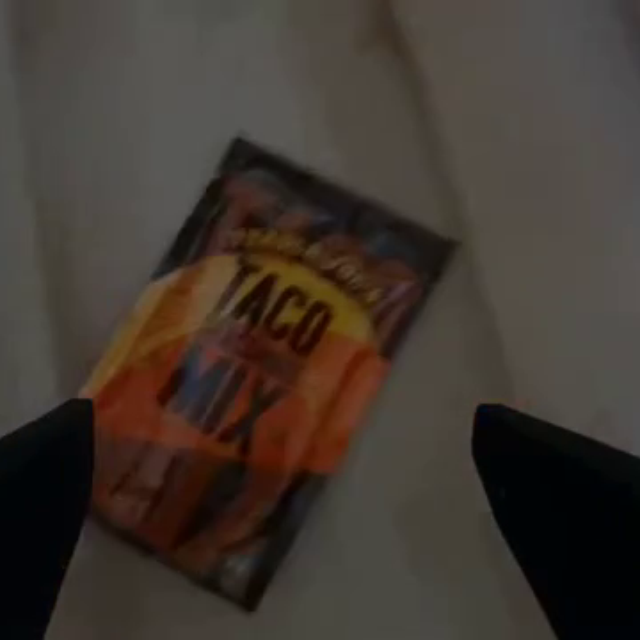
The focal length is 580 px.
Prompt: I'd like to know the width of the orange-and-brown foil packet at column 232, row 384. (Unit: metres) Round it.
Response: 0.08 m.

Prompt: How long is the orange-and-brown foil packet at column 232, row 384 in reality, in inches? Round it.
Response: 5 in.

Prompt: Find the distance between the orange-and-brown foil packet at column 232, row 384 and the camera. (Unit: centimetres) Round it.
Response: 17 cm.

